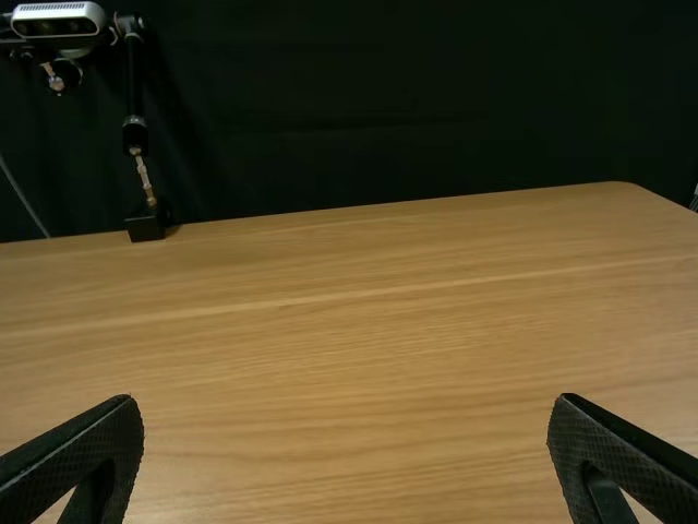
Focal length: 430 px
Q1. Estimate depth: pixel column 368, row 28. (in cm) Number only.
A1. 60.6

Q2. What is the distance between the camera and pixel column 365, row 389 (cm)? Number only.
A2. 31.3

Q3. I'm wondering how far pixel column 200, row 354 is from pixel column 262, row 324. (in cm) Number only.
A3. 6.0

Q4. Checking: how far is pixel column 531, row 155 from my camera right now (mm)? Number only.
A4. 700

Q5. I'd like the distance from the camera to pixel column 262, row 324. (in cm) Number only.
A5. 39.1

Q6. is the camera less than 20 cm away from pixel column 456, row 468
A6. No.

